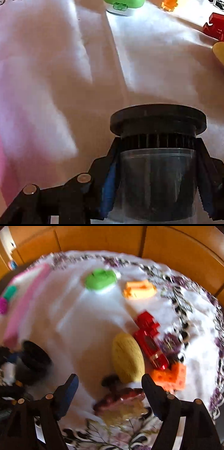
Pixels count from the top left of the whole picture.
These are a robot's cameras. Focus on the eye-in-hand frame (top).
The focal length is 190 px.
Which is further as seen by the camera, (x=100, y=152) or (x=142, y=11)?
(x=142, y=11)

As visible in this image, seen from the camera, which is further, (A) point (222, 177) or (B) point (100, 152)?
(B) point (100, 152)

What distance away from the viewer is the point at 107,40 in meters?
0.183

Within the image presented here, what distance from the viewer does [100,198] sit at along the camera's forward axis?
0.238 ft

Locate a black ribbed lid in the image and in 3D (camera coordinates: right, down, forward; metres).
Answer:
(157, 124), at (0.023, 0.006, 0.092)

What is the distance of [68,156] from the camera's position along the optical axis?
12.6cm

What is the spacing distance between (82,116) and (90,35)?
9.3cm

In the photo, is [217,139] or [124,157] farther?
[217,139]

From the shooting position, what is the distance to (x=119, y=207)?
108mm

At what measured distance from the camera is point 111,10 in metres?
0.202

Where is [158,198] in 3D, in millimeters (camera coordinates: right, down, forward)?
(20, 41, 80)

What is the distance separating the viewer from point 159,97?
15.3 cm

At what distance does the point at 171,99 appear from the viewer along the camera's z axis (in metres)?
0.152

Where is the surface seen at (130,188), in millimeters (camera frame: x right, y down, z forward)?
(8, 39, 90)

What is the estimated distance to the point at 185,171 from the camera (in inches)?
3.28

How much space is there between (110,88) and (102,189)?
9.5 cm

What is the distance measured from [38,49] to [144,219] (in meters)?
0.171

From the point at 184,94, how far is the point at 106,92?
0.223 feet
